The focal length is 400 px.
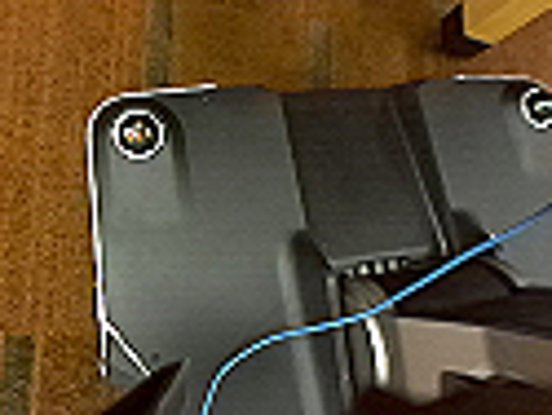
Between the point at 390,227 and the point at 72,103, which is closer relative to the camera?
the point at 390,227

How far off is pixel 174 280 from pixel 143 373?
92mm

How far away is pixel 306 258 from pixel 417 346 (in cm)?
14.2

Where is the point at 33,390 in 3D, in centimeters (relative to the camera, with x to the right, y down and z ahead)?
(-38.4, 29.1, 60.3)

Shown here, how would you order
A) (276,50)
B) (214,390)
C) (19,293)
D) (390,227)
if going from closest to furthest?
(214,390) → (390,227) → (19,293) → (276,50)

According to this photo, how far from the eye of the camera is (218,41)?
2.511 feet

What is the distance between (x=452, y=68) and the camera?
0.919 metres

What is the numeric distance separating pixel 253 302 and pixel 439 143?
1.032ft

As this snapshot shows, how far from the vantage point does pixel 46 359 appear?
0.613m

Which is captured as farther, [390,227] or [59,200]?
[59,200]

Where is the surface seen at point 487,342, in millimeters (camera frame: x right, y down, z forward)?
(144, 93, 288)

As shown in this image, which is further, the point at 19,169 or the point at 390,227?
the point at 19,169

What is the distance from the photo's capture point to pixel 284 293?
16.59 inches

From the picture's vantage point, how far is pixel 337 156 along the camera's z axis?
1.686 feet

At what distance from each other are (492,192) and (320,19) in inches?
20.21

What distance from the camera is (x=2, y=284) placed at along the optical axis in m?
0.607

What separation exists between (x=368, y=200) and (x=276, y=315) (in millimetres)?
191

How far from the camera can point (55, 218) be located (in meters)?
0.640

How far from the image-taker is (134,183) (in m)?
0.416

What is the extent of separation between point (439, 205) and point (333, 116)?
174 mm

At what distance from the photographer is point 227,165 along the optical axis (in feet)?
1.466

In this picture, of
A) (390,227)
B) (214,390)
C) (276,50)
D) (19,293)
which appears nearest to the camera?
(214,390)

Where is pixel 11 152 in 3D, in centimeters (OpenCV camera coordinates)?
(-44.2, -9.2, 63.4)
